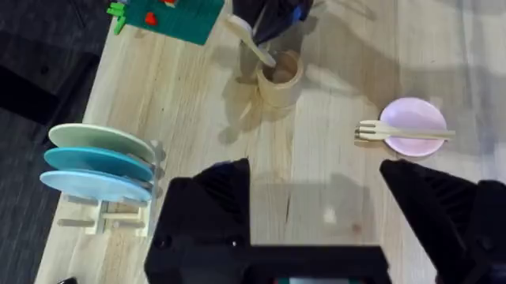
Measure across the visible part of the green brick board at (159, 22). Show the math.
Actual size ≈ 14.7 cm
Edge pixels: (126, 22), (214, 22)
Size in the image = 214 - 126 = 88 px
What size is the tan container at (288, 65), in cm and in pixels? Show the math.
Actual size ≈ 7.1 cm
Edge pixels: (277, 54), (285, 107)
Size in the image = √((285 - 277)² + (107 - 54)²) = 54 px
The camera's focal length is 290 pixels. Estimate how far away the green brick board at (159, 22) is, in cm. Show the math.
Distance from the camera = focal length × actual size / size in the image = 290 × 14.7 / 88 = 48.4 cm
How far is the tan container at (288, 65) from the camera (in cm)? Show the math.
Distance from the camera = focal length × actual size / size in the image = 290 × 7.1 / 54 = 38.1 cm
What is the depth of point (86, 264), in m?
0.372
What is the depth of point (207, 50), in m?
0.443
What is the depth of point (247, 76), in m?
0.423
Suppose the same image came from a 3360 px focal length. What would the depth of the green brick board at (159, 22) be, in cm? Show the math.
Distance from the camera = focal length × actual size / size in the image = 3360 × 14.7 / 88 = 561.3 cm
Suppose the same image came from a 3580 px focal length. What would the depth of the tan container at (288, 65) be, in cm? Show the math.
Distance from the camera = focal length × actual size / size in the image = 3580 × 7.1 / 54 = 470.7 cm
